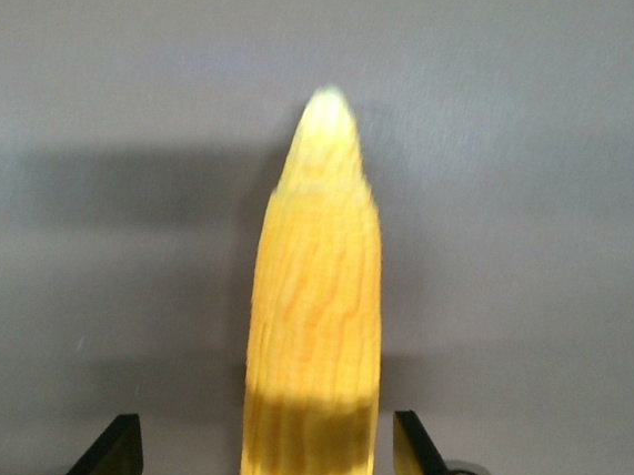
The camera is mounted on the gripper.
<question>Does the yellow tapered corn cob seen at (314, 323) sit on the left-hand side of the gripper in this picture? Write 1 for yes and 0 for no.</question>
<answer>0</answer>
